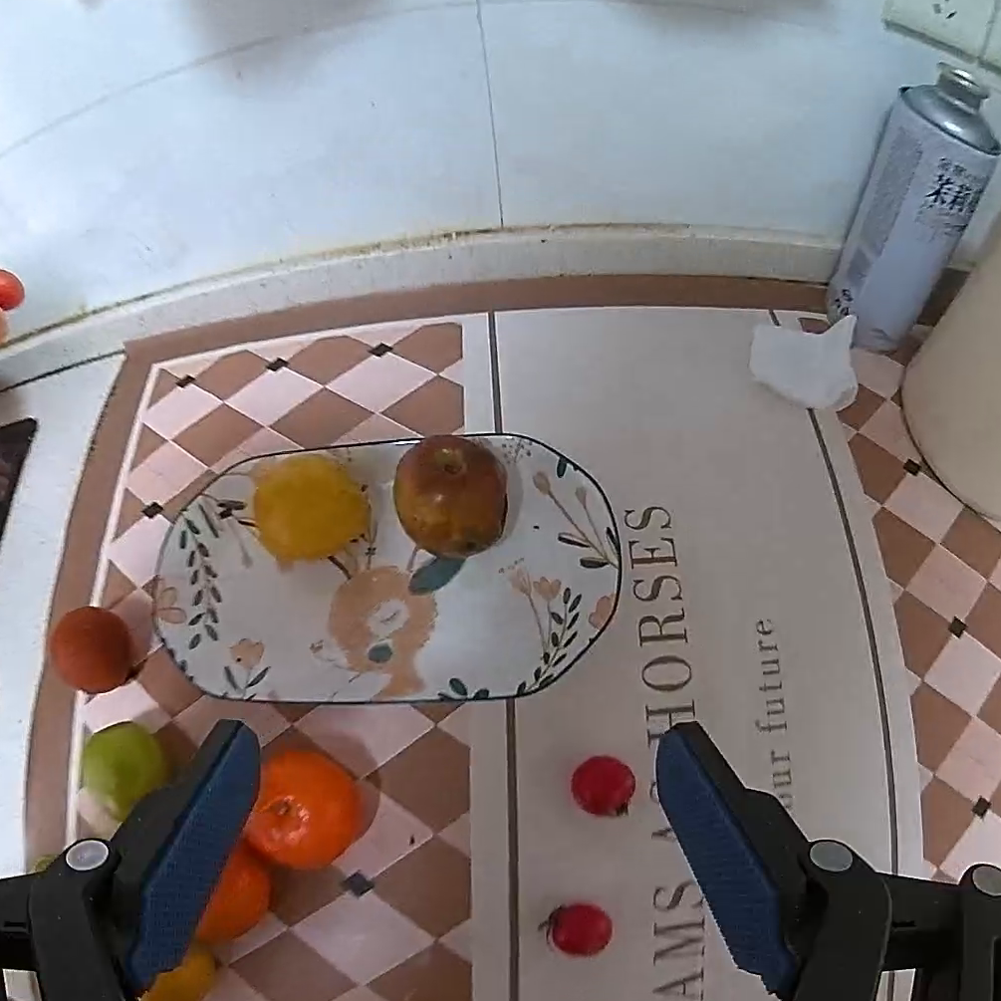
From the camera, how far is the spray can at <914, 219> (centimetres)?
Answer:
27.7 centimetres
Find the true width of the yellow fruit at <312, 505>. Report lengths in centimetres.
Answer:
6.6 centimetres
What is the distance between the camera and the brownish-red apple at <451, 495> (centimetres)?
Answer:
31.6 centimetres
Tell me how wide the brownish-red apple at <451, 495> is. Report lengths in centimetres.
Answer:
6.0 centimetres
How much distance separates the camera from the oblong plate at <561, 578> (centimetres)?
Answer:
34.7 centimetres
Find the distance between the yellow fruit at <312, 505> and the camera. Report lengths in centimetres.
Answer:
32.6 centimetres
